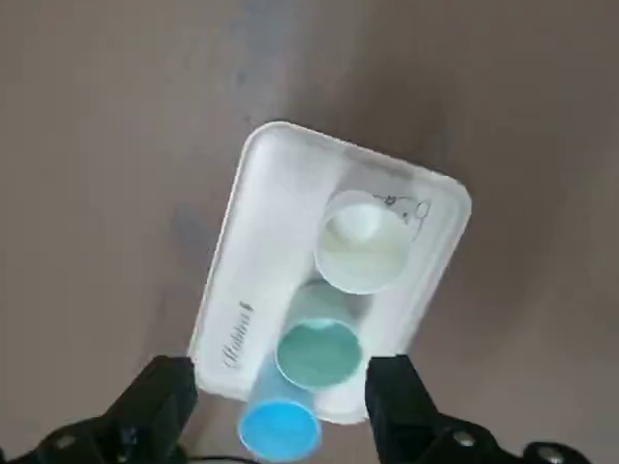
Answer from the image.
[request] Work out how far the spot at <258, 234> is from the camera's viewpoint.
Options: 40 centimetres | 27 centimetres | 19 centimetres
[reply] 40 centimetres
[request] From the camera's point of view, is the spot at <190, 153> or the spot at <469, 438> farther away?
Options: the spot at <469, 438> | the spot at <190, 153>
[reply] the spot at <190, 153>
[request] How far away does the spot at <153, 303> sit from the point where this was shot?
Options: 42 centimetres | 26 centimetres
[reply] 42 centimetres
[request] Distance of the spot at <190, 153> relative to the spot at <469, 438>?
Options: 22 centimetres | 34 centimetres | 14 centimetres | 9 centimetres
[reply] 34 centimetres
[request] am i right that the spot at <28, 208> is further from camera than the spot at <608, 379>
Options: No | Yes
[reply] No
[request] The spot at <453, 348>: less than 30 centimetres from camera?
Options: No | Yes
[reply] No
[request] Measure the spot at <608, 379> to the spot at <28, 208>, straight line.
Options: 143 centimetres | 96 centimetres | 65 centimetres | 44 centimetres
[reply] 65 centimetres
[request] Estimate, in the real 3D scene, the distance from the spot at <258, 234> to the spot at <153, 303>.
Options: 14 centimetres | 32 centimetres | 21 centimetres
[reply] 14 centimetres
